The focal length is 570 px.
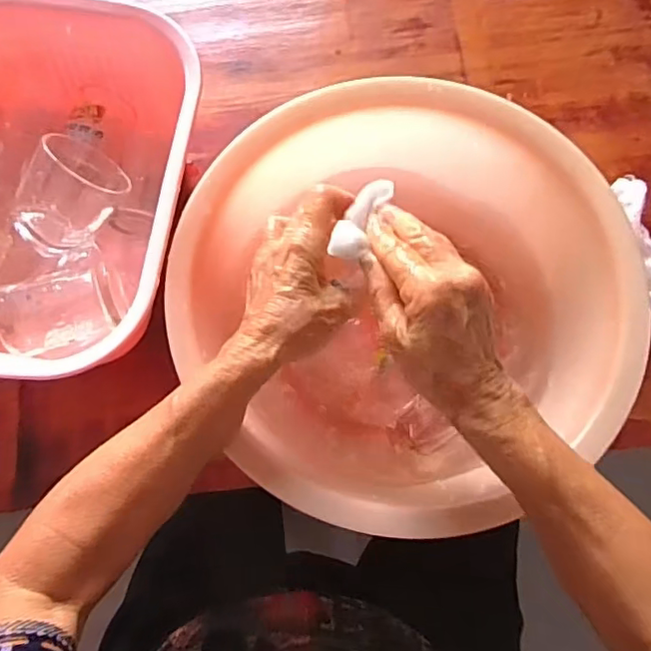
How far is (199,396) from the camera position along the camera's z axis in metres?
0.331

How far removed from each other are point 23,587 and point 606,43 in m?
0.675

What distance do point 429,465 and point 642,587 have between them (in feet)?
0.566

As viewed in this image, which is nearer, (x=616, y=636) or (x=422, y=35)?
(x=616, y=636)

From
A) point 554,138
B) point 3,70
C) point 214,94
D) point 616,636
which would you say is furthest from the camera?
point 214,94

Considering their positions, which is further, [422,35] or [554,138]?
[422,35]

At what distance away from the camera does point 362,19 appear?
594 mm

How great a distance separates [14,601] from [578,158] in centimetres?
45.6

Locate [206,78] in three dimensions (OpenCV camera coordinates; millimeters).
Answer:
(-118, -242, 565)

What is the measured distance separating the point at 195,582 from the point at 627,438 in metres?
0.425

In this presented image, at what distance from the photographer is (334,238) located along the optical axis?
14.18 inches

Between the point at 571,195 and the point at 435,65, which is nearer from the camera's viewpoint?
the point at 571,195

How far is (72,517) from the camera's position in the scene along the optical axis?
0.301 m

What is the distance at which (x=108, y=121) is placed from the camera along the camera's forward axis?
1.621ft

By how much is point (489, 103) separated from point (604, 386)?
22.2 centimetres

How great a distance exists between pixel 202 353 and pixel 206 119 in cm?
27.2

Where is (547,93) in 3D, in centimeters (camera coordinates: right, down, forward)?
(21.3, -22.3, 57.6)

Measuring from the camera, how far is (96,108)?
488mm

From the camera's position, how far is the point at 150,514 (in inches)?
12.93

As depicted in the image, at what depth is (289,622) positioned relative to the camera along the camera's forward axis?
0.440m

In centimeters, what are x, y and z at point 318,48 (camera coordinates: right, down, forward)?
(-0.9, -27.7, 58.5)

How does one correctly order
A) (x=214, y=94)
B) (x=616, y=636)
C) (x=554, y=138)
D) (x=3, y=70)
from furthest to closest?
(x=214, y=94), (x=3, y=70), (x=554, y=138), (x=616, y=636)

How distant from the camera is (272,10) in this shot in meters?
0.593
